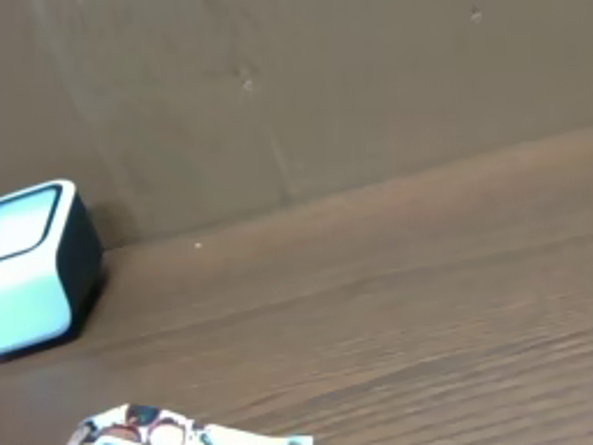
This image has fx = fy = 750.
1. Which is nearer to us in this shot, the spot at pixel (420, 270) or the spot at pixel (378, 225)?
the spot at pixel (420, 270)
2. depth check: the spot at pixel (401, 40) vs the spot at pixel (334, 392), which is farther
the spot at pixel (401, 40)
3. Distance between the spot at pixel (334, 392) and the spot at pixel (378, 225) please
184 mm
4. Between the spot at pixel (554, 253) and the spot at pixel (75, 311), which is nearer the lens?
the spot at pixel (554, 253)
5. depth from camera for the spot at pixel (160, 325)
558 mm
